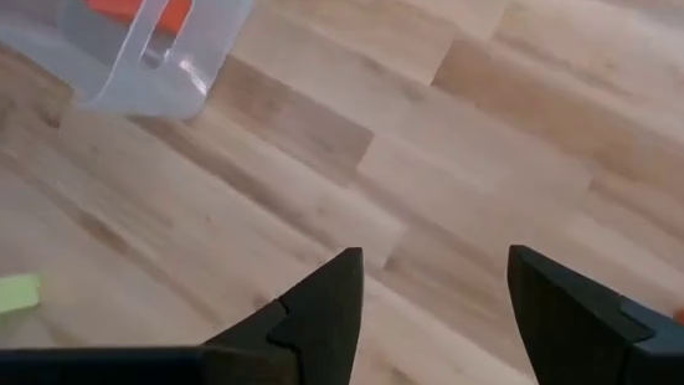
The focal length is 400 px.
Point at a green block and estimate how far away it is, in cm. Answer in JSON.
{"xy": [18, 287], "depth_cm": 34.3}
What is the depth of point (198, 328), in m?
0.311
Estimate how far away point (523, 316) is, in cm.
9.5
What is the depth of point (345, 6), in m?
0.287
